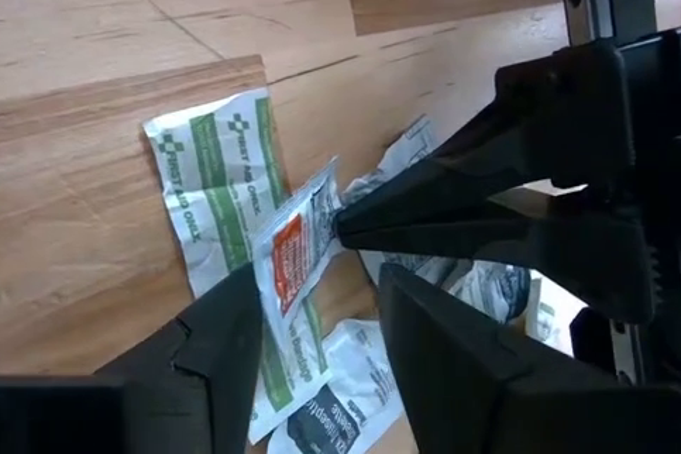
Compute the distance from the fingertips to the white packet located at [295, 241]. -> 24 mm
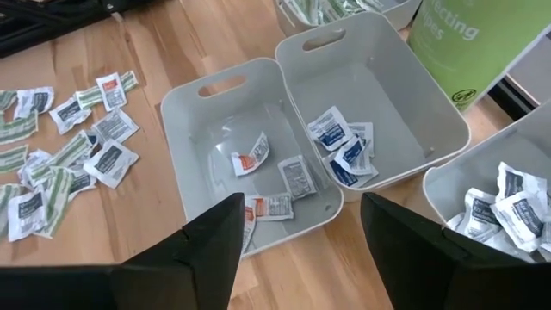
Compute the distance from the fingertips to the bin located at [362, 74]. -> 322 mm
